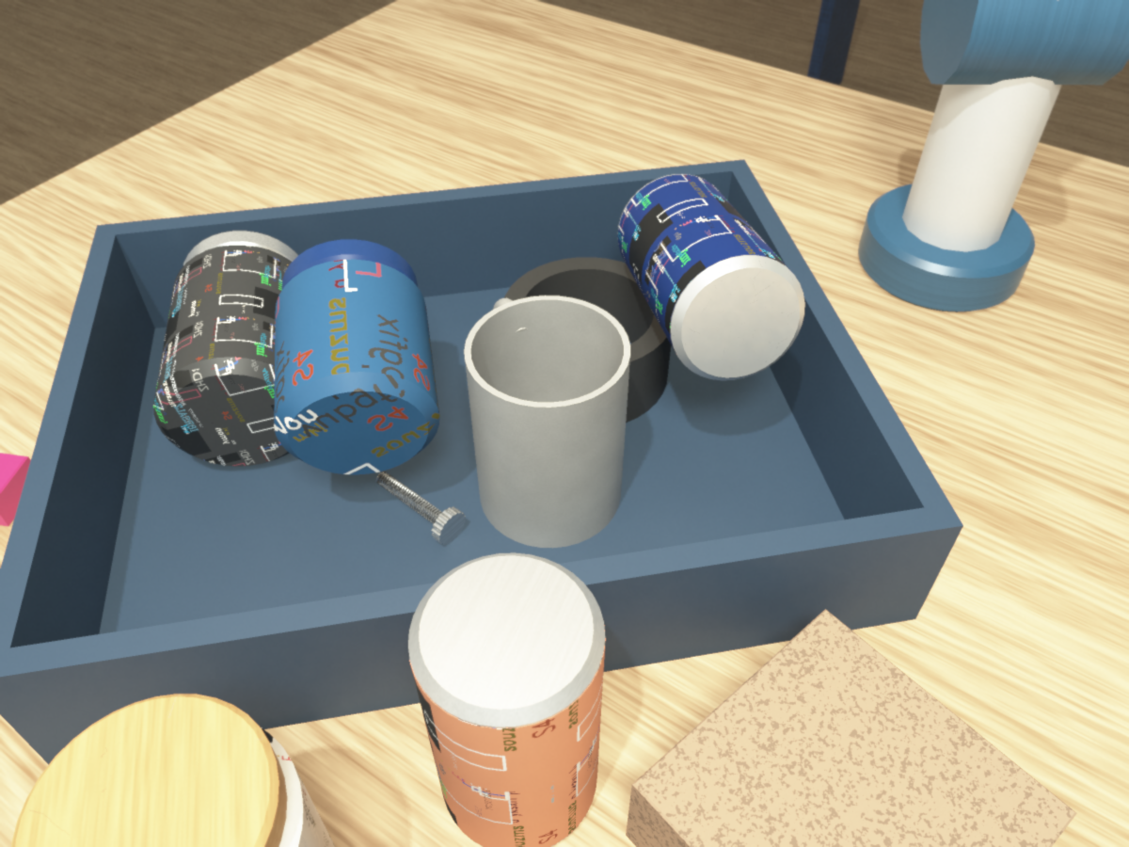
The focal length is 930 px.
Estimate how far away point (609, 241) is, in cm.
61.1
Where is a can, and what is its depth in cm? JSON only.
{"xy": [512, 696], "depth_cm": 29.1}
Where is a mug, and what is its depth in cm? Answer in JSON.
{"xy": [553, 445], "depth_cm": 41.9}
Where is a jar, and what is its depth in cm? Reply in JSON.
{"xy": [223, 351], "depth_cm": 46.1}
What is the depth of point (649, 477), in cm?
50.8
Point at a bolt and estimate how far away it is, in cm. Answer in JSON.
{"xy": [441, 521], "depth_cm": 46.5}
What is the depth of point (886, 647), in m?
0.440
